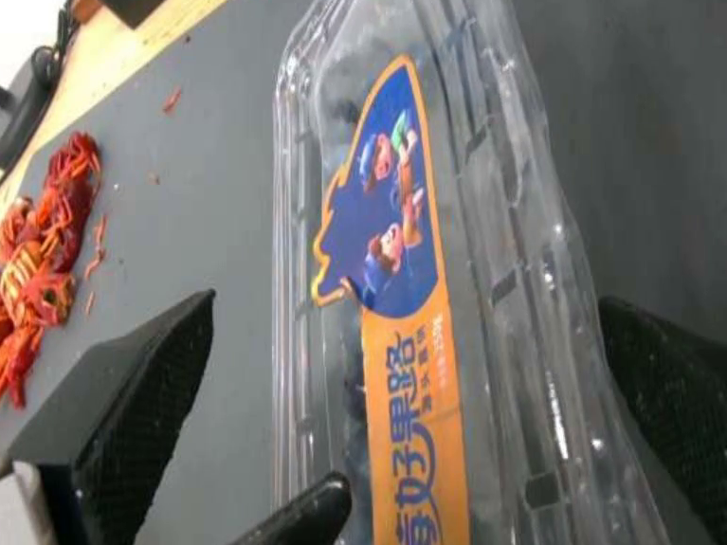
1. Need depth of point (378, 317) from the camera.
1. 0.140 m
2. 0.078 m
3. 0.044 m
1
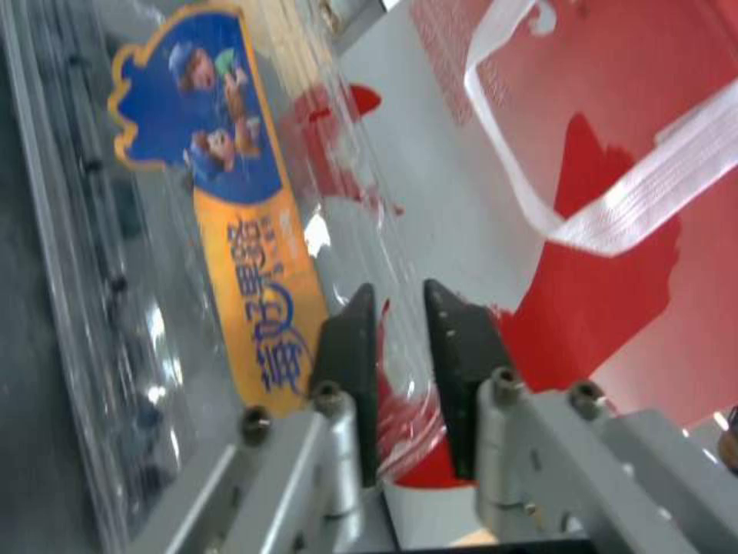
2. Need depth of point (668, 231) from the camera.
1. 0.044 m
2. 0.117 m
3. 0.072 m
4. 0.191 m
4
